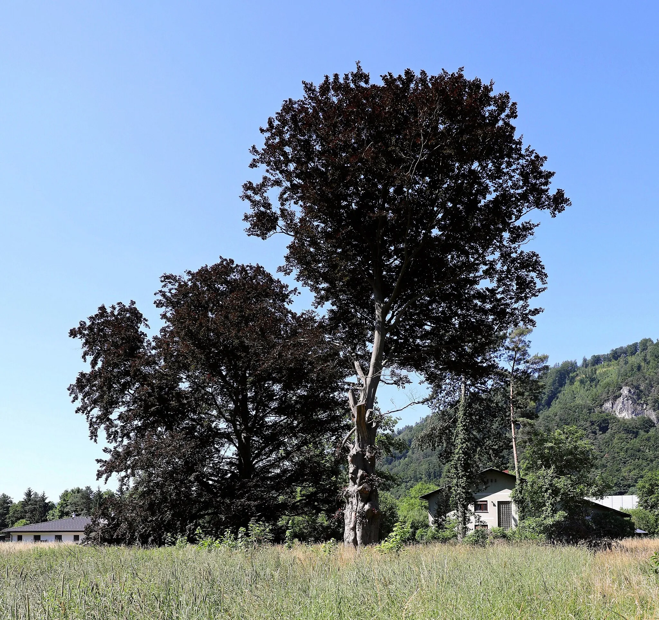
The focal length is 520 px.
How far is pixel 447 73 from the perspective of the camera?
12.1m

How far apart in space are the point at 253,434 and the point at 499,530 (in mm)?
23945

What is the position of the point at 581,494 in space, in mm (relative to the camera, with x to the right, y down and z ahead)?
(15453, 11267, 31891)

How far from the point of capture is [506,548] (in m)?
11.3

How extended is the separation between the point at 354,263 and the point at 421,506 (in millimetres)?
71500

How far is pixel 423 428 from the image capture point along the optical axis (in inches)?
1469

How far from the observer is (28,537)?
54.4 m

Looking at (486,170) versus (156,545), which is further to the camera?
(156,545)

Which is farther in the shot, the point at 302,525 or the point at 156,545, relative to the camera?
the point at 302,525

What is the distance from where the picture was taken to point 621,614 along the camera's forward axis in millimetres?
5344

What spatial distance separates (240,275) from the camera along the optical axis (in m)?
23.2

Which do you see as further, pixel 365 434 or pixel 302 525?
pixel 302 525

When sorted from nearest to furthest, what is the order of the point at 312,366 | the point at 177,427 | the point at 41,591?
the point at 41,591 → the point at 312,366 → the point at 177,427

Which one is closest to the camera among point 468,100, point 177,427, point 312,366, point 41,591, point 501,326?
point 41,591

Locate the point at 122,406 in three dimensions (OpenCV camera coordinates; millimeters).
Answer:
(-8402, 3923, 21172)

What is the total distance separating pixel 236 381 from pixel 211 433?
7.46ft

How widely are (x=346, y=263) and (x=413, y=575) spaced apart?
7.86 m

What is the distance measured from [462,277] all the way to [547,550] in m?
6.53

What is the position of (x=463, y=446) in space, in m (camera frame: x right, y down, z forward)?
(8.40, 8.55, 32.56)

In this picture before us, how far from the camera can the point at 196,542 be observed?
18.2 meters

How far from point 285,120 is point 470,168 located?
4780 millimetres

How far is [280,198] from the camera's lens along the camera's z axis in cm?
1398

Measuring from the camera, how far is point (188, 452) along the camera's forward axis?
1845 centimetres
